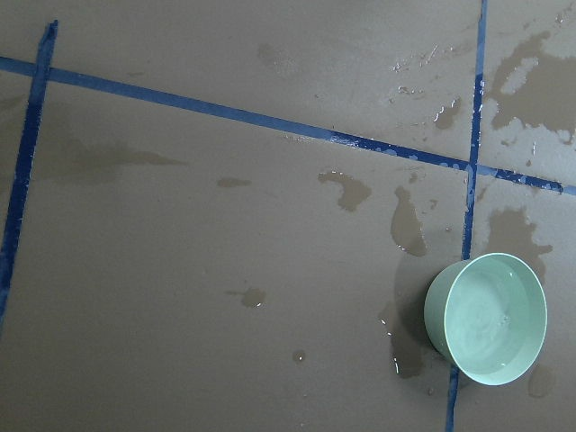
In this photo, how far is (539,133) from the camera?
46.5 centimetres

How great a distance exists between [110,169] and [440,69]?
32.9cm

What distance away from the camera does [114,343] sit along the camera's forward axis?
31.5 centimetres

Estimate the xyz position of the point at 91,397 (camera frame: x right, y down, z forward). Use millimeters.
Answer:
(-145, 132, 308)

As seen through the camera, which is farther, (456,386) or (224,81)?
(456,386)

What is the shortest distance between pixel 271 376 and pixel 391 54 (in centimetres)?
31.9

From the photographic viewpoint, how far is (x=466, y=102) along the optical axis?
17.06 inches

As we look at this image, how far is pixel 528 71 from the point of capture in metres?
0.464

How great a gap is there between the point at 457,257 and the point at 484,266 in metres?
0.026

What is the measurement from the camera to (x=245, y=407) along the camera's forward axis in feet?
1.133

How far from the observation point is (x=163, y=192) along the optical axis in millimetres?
331

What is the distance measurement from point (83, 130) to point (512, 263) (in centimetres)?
39.1

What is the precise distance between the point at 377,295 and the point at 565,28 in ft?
1.288

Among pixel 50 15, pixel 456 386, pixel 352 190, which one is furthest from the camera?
pixel 456 386

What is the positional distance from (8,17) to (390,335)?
0.403 metres

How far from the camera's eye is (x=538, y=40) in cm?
47.1

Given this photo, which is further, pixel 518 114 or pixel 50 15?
pixel 518 114

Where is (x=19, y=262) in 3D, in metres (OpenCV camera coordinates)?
(-0.191, 0.031, 0.297)

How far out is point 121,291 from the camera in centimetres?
31.8

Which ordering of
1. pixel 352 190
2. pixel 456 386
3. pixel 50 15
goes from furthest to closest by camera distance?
pixel 456 386, pixel 352 190, pixel 50 15

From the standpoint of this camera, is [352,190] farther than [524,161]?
No

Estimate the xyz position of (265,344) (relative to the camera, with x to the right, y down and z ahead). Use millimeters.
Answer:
(-20, 106, 353)

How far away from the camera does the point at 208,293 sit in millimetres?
339
